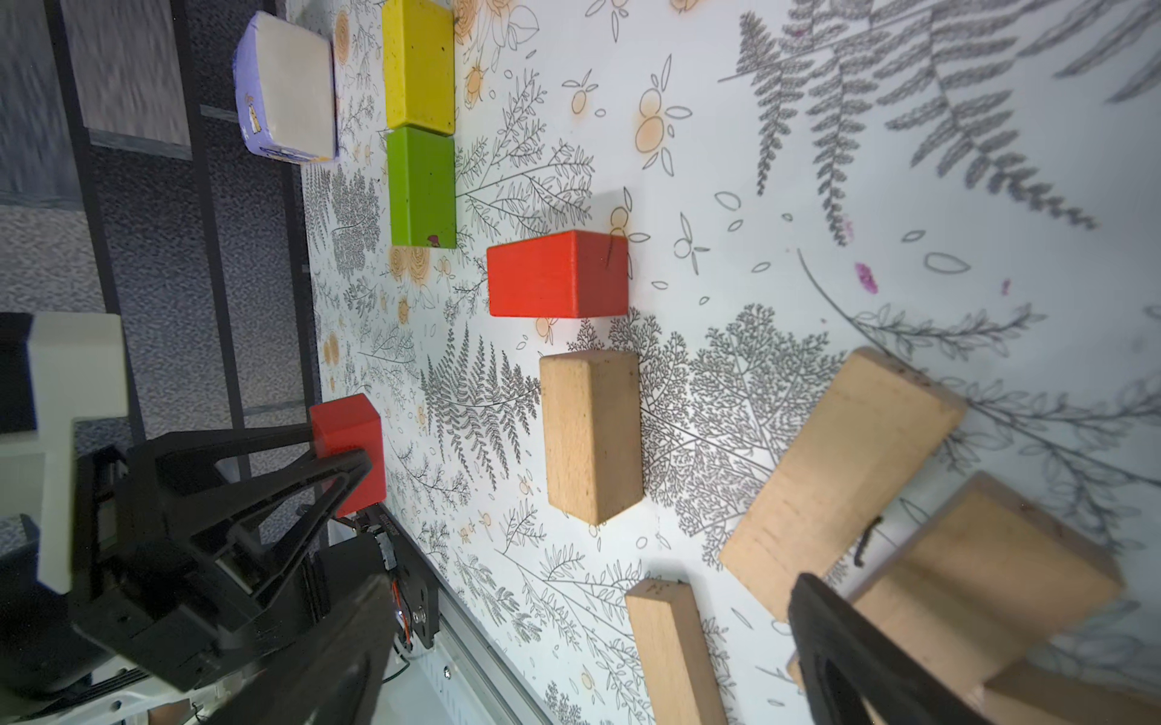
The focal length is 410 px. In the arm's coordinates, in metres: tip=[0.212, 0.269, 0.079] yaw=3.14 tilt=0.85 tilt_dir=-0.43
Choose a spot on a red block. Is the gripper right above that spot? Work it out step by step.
Red block: at (558, 275)
Where the gripper would land: (731, 498)
Error right in the image ≈ -0.055 m
Error up in the image ≈ 0.072 m
Image right, in the arm's axes = (cos(yaw), sin(yaw)) = (cos(3.14), sin(3.14)) = (-1.000, 0.002)
Image up, in the arm's axes = (-sin(yaw), cos(yaw)) = (-0.002, -1.000)
Move = error right × image right + error up × image up = -0.055 × (-1.000, 0.002) + 0.072 × (-0.002, -1.000) = (0.055, -0.072) m
Goal = tip + move = (0.212, 0.269) + (0.055, -0.072) = (0.267, 0.197) m
Length of the move = √(0.055² + (-0.072)²) = 0.091 m
Lined up (within 0.02 m)? 0.091 ≥ 0.02, so no
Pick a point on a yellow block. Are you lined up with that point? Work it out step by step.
Yellow block: at (417, 23)
Where the gripper would land: (731, 498)
Error right in the image ≈ -0.177 m
Error up in the image ≈ 0.202 m
Image right, in the arm's axes = (cos(yaw), sin(yaw)) = (cos(3.14), sin(3.14)) = (-1.000, 0.002)
Image up, in the arm's axes = (-sin(yaw), cos(yaw)) = (-0.002, -1.000)
Move = error right × image right + error up × image up = -0.177 × (-1.000, 0.002) + 0.202 × (-0.002, -1.000) = (0.177, -0.202) m
Goal = tip + move = (0.212, 0.269) + (0.177, -0.202) = (0.389, 0.067) m
Length of the move = √(0.177² + (-0.202)²) = 0.269 m
Lined up (within 0.02 m)? 0.269 ≥ 0.02, so no
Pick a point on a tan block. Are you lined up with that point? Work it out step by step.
Tan block: at (590, 383)
Where the gripper would land: (731, 498)
Error right in the image ≈ -0.040 m
Error up in the image ≈ 0.036 m
Image right, in the arm's axes = (cos(yaw), sin(yaw)) = (cos(3.14), sin(3.14)) = (-1.000, 0.002)
Image up, in the arm's axes = (-sin(yaw), cos(yaw)) = (-0.002, -1.000)
Move = error right × image right + error up × image up = -0.040 × (-1.000, 0.002) + 0.036 × (-0.002, -1.000) = (0.040, -0.036) m
Goal = tip + move = (0.212, 0.269) + (0.040, -0.036) = (0.252, 0.233) m
Length of the move = √(0.040² + (-0.036)²) = 0.054 m
Lined up (within 0.02 m)? 0.054 ≥ 0.02, so no
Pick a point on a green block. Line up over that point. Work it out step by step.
Green block: at (421, 154)
Where the gripper would land: (731, 498)
Error right in the image ≈ -0.184 m
Error up in the image ≈ 0.141 m
Image right, in the arm's axes = (cos(yaw), sin(yaw)) = (cos(3.14), sin(3.14)) = (-1.000, 0.002)
Image up, in the arm's axes = (-sin(yaw), cos(yaw)) = (-0.002, -1.000)
Move = error right × image right + error up × image up = -0.184 × (-1.000, 0.002) + 0.141 × (-0.002, -1.000) = (0.184, -0.141) m
Goal = tip + move = (0.212, 0.269) + (0.184, -0.141) = (0.396, 0.128) m
Length of the move = √(0.184² + (-0.141)²) = 0.232 m
Lined up before moving (within 0.02 m)? 0.232 ≥ 0.02, so no
